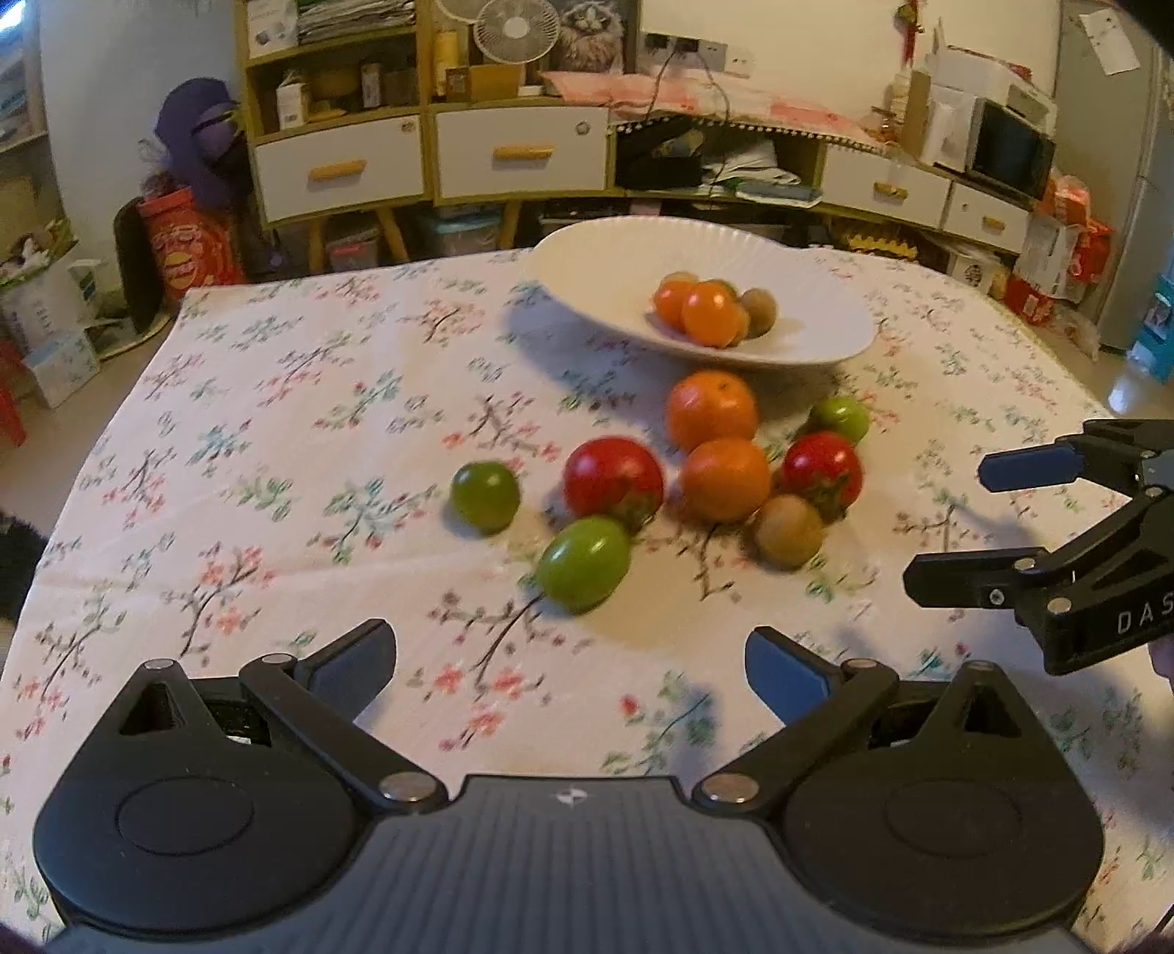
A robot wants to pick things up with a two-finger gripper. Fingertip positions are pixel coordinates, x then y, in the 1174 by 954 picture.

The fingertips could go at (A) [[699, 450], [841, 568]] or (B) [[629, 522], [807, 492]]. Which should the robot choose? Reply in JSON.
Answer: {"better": "B", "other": "blocked"}

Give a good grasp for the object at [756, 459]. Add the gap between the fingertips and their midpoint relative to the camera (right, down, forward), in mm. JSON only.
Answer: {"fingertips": [[660, 468], [842, 562]], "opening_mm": 86, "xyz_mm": [72, 5, 214]}

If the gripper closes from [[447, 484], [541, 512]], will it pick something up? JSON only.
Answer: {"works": true}

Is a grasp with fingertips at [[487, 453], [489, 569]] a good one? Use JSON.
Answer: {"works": true}

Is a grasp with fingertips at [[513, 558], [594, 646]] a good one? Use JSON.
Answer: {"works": false, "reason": "slips"}

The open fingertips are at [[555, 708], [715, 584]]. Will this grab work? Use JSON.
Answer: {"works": false, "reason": "misses"}

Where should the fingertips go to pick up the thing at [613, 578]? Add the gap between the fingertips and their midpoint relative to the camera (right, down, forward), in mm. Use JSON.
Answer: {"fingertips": [[541, 539], [629, 617]], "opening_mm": 45, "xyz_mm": [4, 26, 193]}

